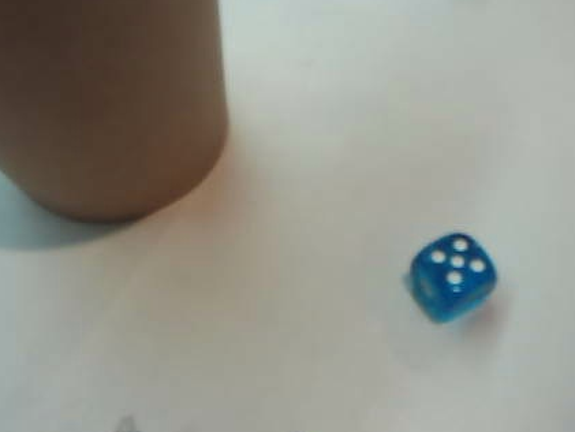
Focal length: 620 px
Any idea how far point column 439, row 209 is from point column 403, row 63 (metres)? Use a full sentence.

The direct distance between point column 439, row 209 and point column 403, row 63 works out to 0.042m.

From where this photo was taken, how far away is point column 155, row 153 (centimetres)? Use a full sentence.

The estimated depth of point column 155, row 153 from the camera is 11.9cm.

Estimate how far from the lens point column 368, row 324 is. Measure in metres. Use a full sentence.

Point column 368, row 324 is at a depth of 0.120m.

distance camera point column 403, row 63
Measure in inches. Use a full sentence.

The z-distance from the camera to point column 403, row 63 is 6.1in.

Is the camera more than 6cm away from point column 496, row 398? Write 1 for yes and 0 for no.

1

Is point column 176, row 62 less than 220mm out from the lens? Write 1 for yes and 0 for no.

1

